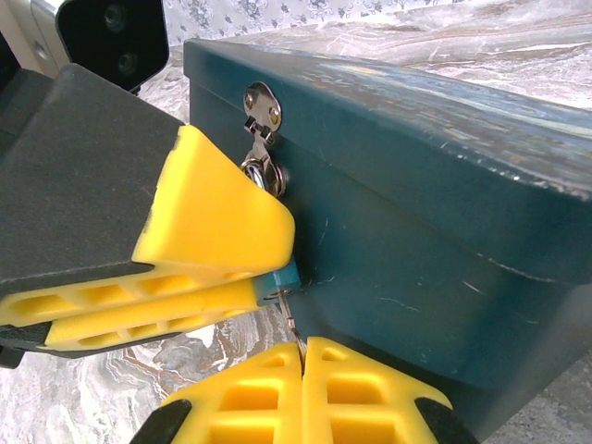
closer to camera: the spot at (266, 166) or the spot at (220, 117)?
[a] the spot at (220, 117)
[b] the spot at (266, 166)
b
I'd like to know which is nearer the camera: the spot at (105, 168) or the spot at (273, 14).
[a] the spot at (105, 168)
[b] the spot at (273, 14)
a
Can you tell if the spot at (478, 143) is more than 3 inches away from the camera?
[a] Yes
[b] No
b
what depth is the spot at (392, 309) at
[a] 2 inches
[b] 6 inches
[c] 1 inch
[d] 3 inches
d
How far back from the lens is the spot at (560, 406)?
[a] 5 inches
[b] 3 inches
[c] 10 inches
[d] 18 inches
a
